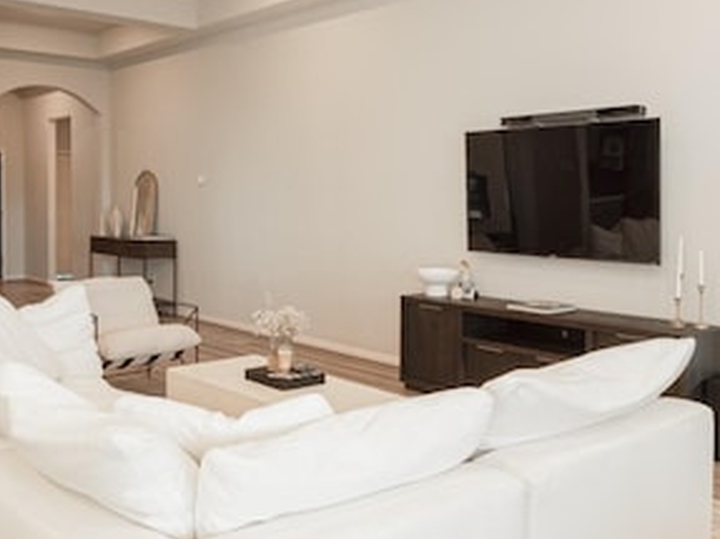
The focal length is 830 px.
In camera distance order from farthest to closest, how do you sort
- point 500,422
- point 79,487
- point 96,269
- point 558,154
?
1. point 96,269
2. point 558,154
3. point 500,422
4. point 79,487

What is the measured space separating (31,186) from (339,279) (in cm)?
688

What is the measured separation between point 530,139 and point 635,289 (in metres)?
1.10

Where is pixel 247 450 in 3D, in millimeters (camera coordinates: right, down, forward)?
(-235, 373, 1762)

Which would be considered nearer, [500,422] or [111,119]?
[500,422]

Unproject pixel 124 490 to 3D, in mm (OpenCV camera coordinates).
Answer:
(-474, 440, 1700)

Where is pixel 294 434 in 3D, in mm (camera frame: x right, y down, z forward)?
(-144, 362, 1863)

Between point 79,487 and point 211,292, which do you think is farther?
point 211,292

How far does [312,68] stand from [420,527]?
216 inches

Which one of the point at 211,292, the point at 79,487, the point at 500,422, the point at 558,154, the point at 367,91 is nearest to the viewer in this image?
the point at 79,487

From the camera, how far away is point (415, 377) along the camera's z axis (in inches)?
219

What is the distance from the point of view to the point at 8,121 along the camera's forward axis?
11.9 meters

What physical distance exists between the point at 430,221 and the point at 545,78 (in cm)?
136

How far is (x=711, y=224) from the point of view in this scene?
173 inches

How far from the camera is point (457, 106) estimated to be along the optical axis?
567 cm

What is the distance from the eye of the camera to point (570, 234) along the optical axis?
495cm

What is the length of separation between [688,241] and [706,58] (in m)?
0.98

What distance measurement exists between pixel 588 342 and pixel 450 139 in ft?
6.17

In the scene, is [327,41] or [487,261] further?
[327,41]

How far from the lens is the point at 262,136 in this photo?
7.44 metres

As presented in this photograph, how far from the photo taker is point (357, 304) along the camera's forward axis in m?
6.60

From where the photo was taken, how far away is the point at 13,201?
11840 millimetres

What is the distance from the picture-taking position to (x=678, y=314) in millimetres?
4472
